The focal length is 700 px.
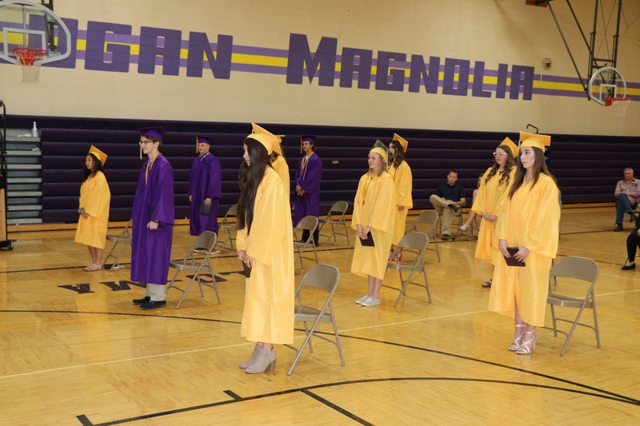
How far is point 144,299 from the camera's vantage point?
24.5ft

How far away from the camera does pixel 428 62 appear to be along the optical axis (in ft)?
55.7

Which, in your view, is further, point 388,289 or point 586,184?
point 586,184

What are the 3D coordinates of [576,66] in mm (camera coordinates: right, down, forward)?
(6965, -3977, 18953)

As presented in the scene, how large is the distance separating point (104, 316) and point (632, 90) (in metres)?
18.2

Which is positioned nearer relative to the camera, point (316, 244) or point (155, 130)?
point (155, 130)

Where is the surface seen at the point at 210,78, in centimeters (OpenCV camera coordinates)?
(-220, -271, 1407)

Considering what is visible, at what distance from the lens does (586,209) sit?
19844 mm

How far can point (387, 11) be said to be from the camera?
16.2 meters

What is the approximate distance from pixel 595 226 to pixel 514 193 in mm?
11067

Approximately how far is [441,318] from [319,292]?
5.64 feet

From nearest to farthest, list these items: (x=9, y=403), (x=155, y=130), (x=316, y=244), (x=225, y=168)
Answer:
1. (x=9, y=403)
2. (x=155, y=130)
3. (x=316, y=244)
4. (x=225, y=168)

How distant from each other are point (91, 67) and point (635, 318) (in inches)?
393

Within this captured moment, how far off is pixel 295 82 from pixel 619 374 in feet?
35.3

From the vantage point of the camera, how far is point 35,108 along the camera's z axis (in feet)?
40.8

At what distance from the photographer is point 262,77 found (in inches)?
577

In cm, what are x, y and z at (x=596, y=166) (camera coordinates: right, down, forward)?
(794, -133, 2003)

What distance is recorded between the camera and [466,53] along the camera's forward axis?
57.5 ft

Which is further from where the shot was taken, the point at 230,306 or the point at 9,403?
the point at 230,306

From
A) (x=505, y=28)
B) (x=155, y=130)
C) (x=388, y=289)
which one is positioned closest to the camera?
(x=155, y=130)

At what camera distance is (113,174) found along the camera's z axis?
13242mm

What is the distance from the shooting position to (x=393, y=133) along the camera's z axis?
16.4 metres

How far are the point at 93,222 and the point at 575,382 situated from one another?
21.1 feet
